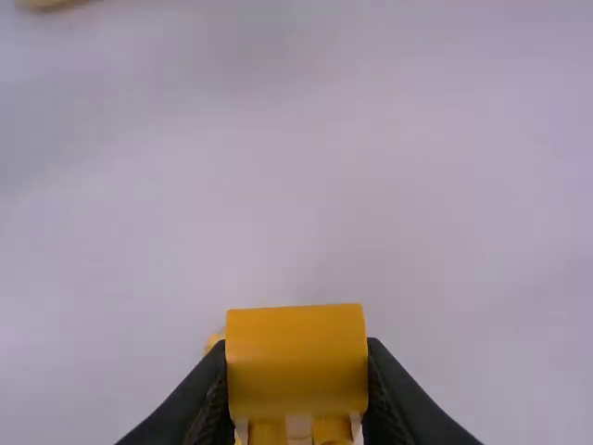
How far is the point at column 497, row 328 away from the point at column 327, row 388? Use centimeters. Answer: Estimated: 22.5 centimeters.
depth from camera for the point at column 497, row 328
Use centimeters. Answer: Roughly 26.2 centimeters.
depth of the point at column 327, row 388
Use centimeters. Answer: 8.7 centimeters or so.
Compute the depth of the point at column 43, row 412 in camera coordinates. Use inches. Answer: It's 10.1 inches away.
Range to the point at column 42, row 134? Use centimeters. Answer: It's 29.8 centimeters away.
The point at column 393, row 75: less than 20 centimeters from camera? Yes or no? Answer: No
